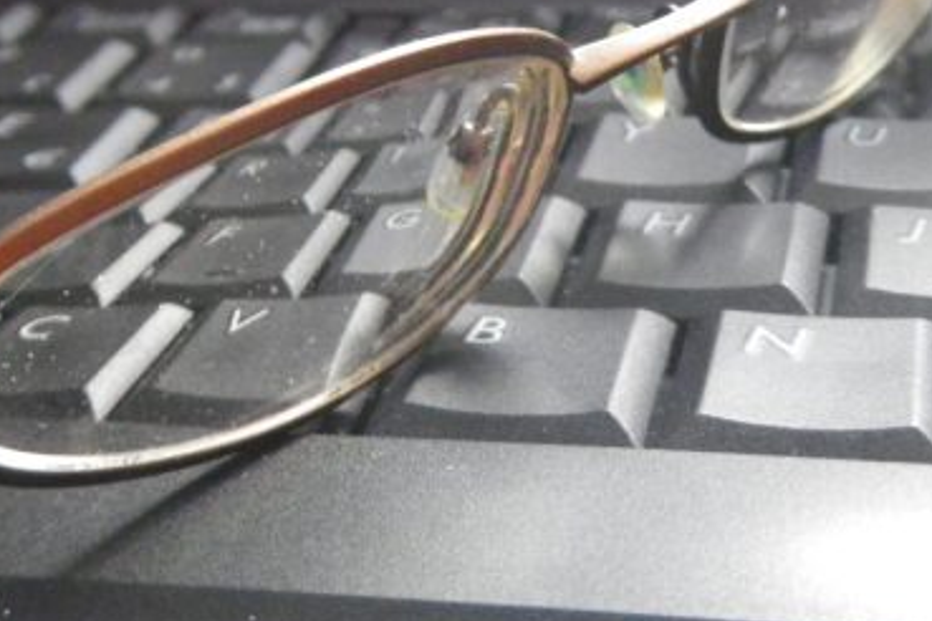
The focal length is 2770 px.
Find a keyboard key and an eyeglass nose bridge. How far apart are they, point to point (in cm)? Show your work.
Keyboard key: pixel (536, 377), depth ≈ 17.4 cm
Eyeglass nose bridge: pixel (655, 36), depth ≈ 19.0 cm
Gap in the image plane ≈ 2.3 cm
Depth gap = 19.0 - 17.4 = 1.6 cm
Straight-line distance = √(gap in the image plane² + depth gap²) = √(2.3² + 1.6²) = 2.8 cm
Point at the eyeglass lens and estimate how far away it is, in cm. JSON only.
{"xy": [263, 268], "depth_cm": 18.6}
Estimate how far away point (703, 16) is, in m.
0.20
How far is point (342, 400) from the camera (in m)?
0.17
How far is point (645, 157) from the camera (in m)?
0.20
